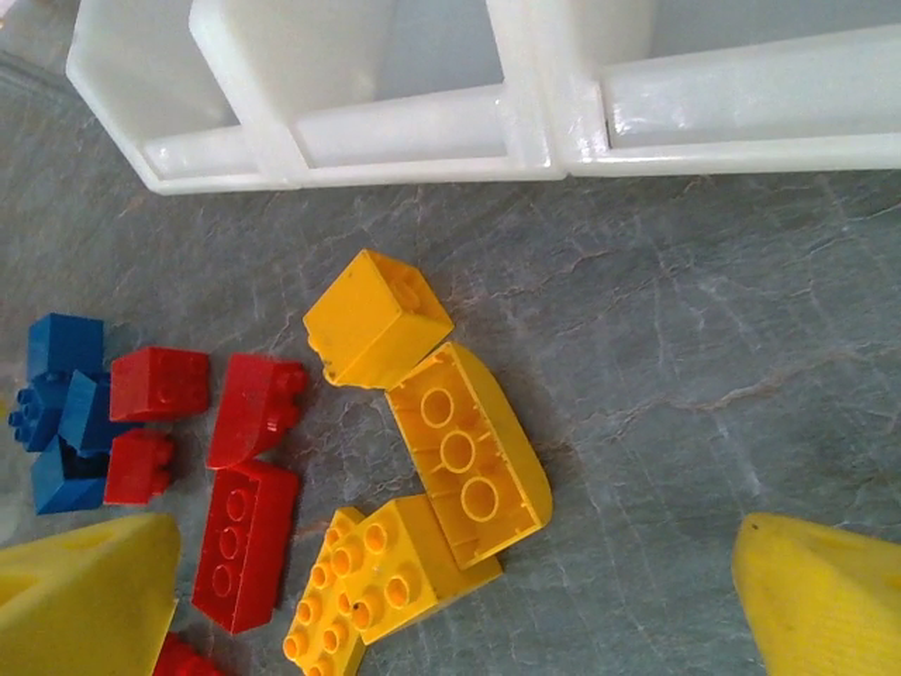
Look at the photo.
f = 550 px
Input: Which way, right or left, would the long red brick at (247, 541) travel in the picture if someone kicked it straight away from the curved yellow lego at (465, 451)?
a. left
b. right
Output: a
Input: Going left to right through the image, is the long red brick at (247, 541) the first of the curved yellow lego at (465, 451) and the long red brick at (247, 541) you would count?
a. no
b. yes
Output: b
